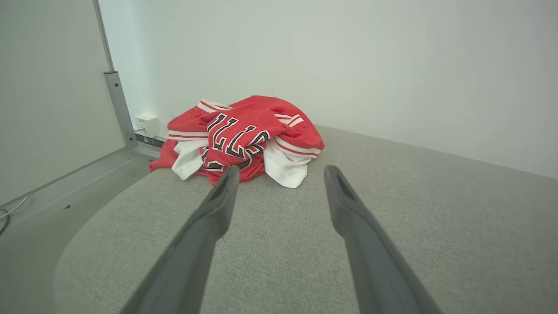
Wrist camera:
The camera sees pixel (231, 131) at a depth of 287mm.
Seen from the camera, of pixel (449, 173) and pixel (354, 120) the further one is pixel (354, 120).
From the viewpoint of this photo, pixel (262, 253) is 223mm away.
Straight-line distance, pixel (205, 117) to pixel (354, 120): 509mm.
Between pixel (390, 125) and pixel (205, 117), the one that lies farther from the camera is pixel (390, 125).
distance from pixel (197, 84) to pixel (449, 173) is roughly 826mm
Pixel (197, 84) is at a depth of 801mm.
